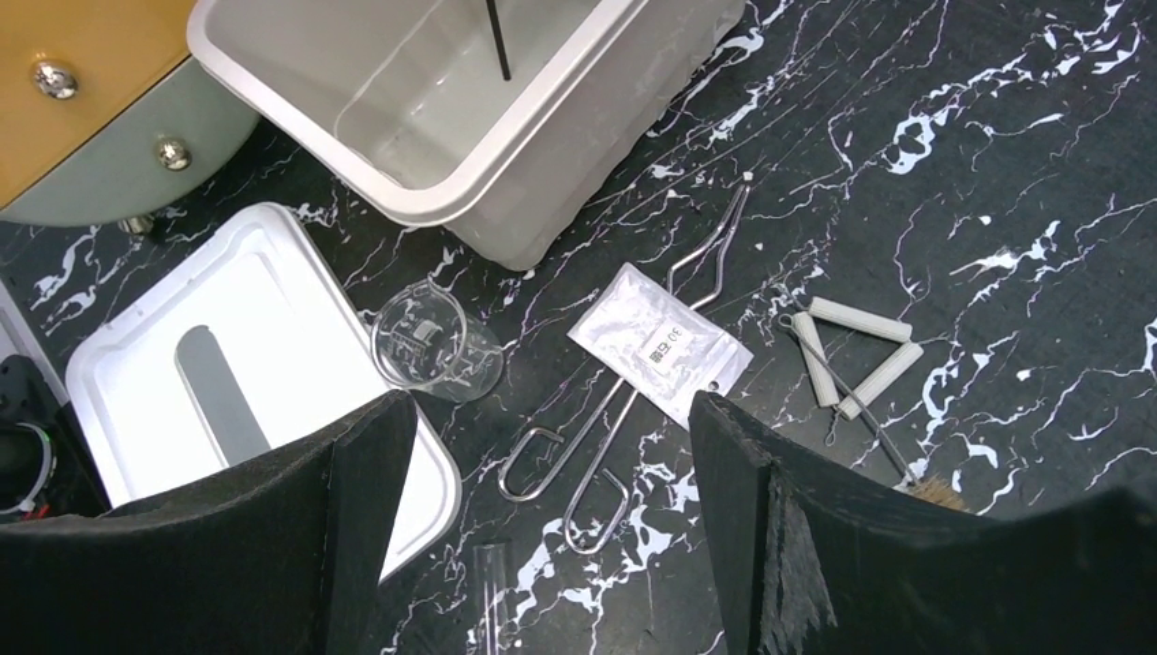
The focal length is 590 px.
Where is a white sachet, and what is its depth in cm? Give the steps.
Position in the image: (659, 343)
Edge pixels: (600, 296), (715, 388)
Size in pixels = √((715 - 600)² + (388 - 296)²) = 147 px
True size ≈ 8.8 cm
Distance = focal length × true size / size in pixels = 590 × 8.8 / 147 = 35.3 cm
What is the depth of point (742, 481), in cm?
10.1
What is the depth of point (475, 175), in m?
0.247
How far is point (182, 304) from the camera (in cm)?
43.3
